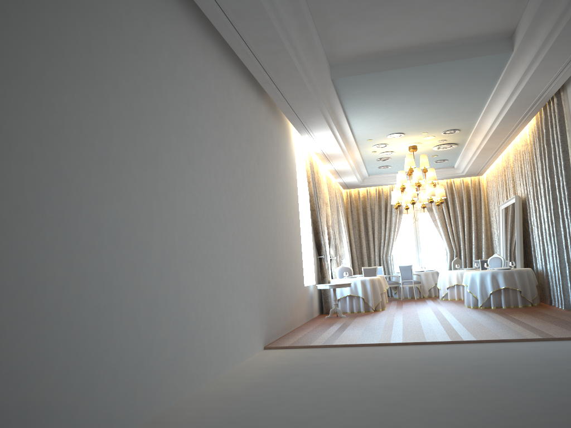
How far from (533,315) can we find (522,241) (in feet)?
10.8

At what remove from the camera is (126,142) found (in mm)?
4118

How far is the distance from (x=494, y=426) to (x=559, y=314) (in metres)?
6.80

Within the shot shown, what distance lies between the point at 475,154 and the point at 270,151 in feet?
25.4

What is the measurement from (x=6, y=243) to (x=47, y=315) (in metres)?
0.53

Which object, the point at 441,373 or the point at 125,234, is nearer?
the point at 125,234

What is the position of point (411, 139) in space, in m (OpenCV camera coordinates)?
(3.26, -1.94, 12.82)

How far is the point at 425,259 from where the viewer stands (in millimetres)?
24352

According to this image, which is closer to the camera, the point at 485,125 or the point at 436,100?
the point at 436,100

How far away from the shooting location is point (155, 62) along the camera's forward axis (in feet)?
15.7

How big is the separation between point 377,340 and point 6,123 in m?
5.93

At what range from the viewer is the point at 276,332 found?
8.21 meters

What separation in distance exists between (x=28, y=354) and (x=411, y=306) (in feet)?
37.5

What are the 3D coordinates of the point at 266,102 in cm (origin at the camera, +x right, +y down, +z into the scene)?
(-34, -203, 901)

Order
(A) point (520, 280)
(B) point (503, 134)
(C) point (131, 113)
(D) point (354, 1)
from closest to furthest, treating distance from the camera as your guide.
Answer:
1. (C) point (131, 113)
2. (D) point (354, 1)
3. (A) point (520, 280)
4. (B) point (503, 134)

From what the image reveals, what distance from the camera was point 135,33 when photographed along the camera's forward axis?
4435 mm

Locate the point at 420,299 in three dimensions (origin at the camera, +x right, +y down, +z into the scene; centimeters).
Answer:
(418, 266, 1536)

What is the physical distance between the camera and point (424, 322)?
361 inches

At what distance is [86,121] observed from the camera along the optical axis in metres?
3.60

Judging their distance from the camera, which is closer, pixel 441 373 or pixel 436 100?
pixel 441 373

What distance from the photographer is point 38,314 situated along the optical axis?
9.72ft

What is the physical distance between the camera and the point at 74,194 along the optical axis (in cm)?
340

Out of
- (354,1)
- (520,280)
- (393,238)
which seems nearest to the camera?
(354,1)
